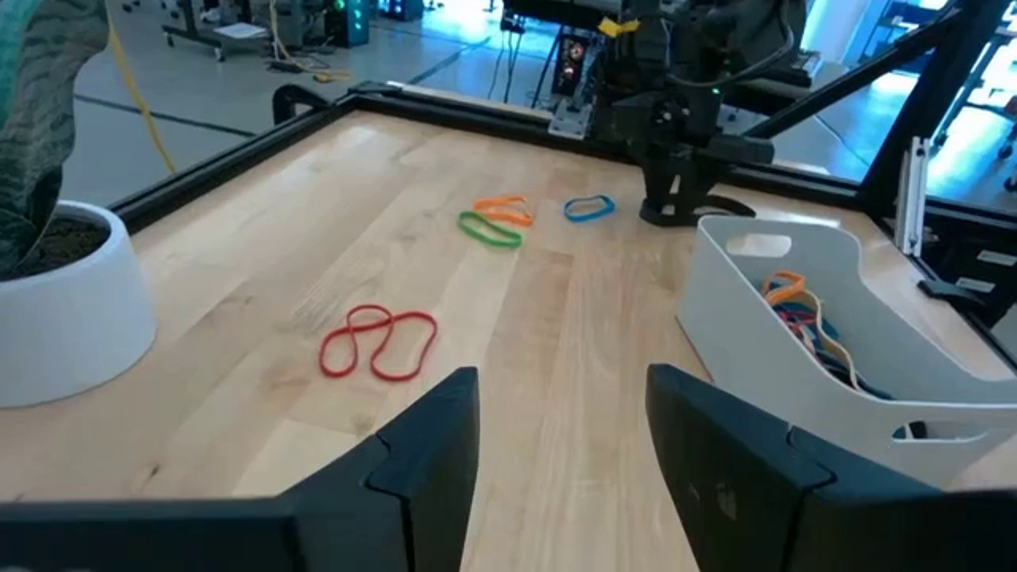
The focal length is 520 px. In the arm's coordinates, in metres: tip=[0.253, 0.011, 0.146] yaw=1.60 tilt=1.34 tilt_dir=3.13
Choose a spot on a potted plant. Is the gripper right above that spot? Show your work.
Potted plant: at (75, 307)
Going straight down, the gripper lands: below the image
Gap right in the image ≈ -0.215 m
Gap up in the image ≈ 0.127 m
Image right, in the arm's axes = (cos(yaw), sin(yaw)) = (cos(1.60), sin(1.60)) = (-0.029, 1.000)
Image up, in the arm's axes = (-sin(yaw), cos(yaw)) = (-1.000, -0.029)
Move = gap right × image right + gap up × image up = -0.215 × (-0.029, 1.000) + 0.127 × (-1.000, -0.029) = (-0.121, -0.219) m
New position = tip + move = (0.253, 0.011) + (-0.121, -0.219) = (0.132, -0.208) m
Distance to move = √((-0.121)² + (-0.219)²) = 0.250 m
Lined up (within 0.02 m)? 0.250 ≥ 0.02, so no
